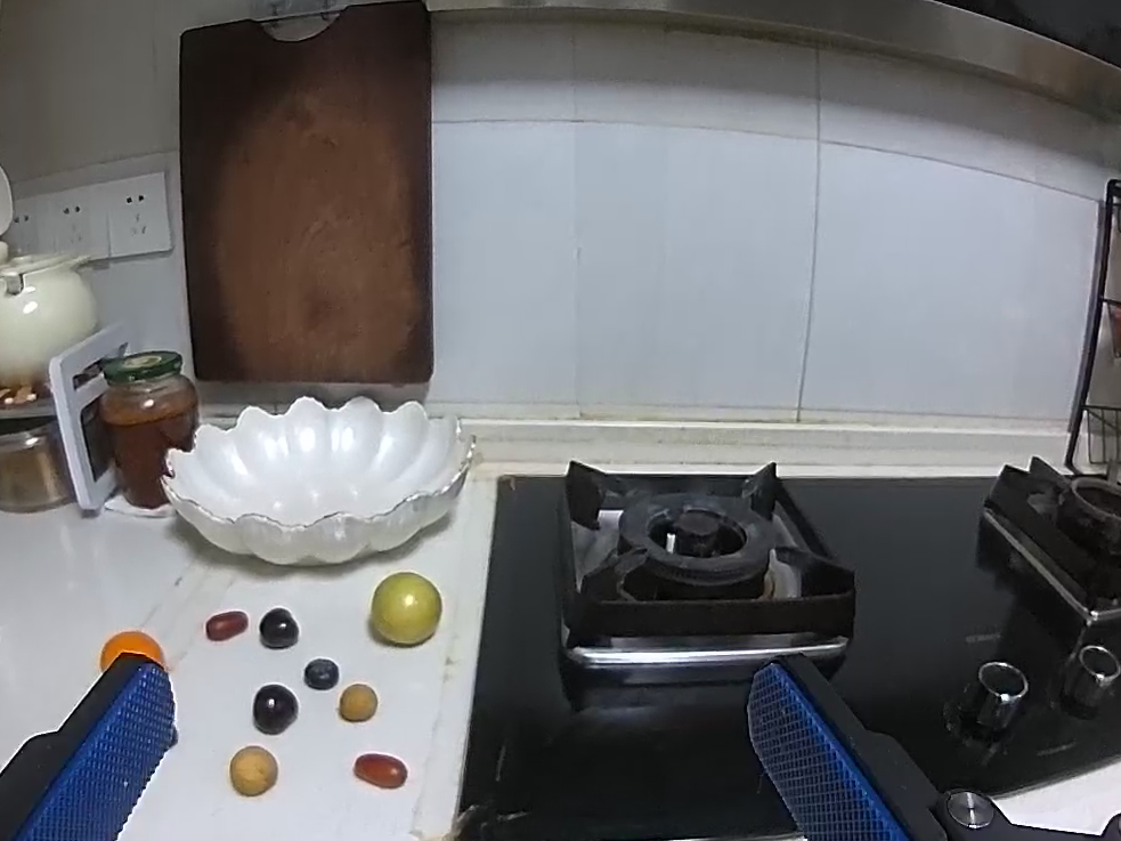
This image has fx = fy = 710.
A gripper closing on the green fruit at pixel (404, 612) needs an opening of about 1.8 inches.
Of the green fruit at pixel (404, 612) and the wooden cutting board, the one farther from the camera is the wooden cutting board.
